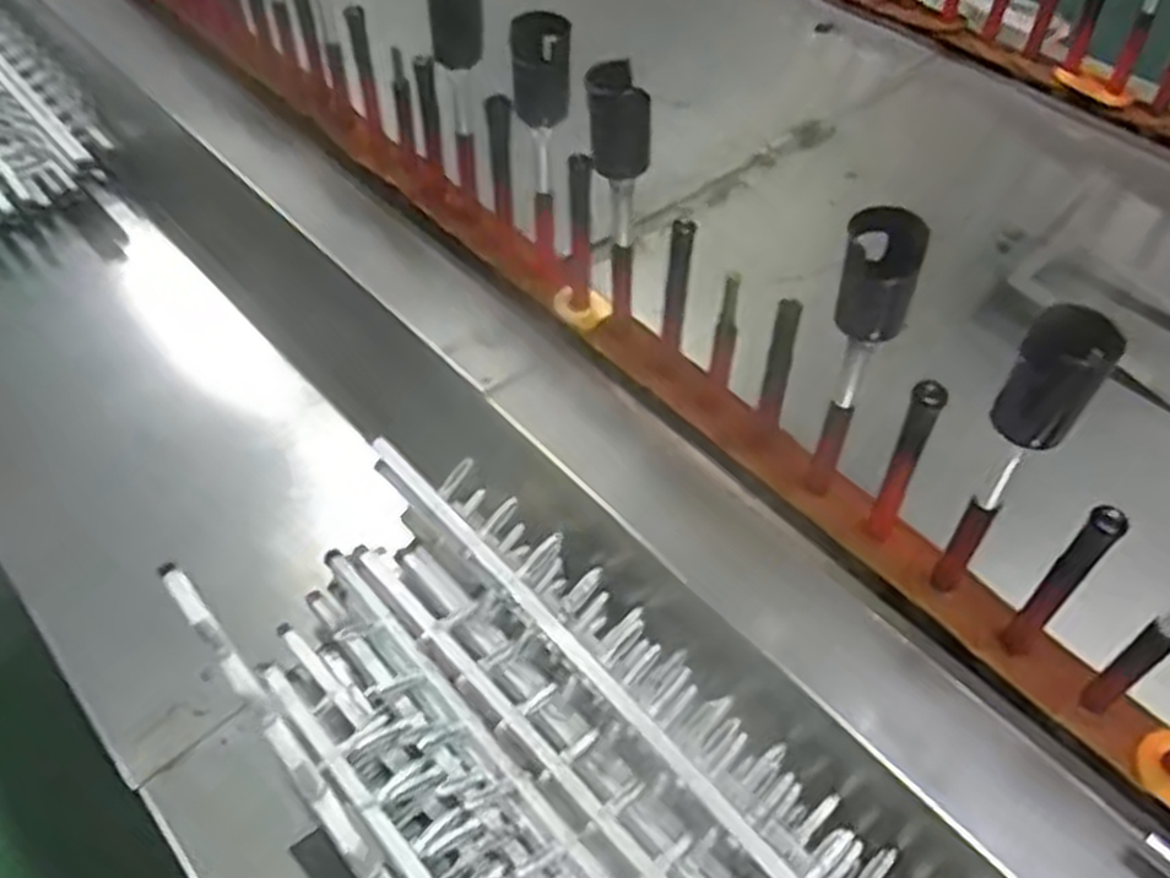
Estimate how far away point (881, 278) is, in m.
0.528
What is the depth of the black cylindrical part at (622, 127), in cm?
64.7
